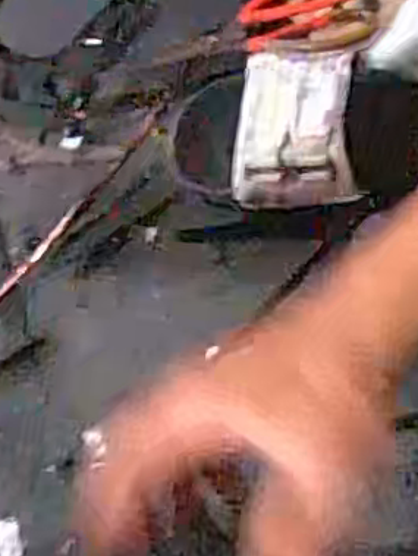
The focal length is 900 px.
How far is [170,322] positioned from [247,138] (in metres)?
0.135

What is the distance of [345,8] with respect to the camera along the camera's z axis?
2.136 ft

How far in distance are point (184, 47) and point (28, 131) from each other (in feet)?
0.426

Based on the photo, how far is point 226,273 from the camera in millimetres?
628

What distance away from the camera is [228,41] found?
647 millimetres

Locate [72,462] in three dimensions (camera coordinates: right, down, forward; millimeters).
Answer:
(-86, 116, 609)

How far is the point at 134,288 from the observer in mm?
630

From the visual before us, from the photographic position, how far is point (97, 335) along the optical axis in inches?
24.55

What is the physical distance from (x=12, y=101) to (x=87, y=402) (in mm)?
226

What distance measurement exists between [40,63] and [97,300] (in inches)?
7.30

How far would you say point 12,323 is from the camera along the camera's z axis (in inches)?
24.65

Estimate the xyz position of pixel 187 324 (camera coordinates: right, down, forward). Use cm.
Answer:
(-1.4, 3.0, 62.2)

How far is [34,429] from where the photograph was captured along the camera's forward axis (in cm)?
61.2

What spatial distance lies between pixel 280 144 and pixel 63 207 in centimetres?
16.3

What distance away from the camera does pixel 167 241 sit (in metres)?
0.636

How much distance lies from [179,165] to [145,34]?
0.348 ft

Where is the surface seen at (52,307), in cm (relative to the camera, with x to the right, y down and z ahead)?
(-10.6, 1.8, 62.8)

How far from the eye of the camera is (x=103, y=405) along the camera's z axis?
2.018 ft
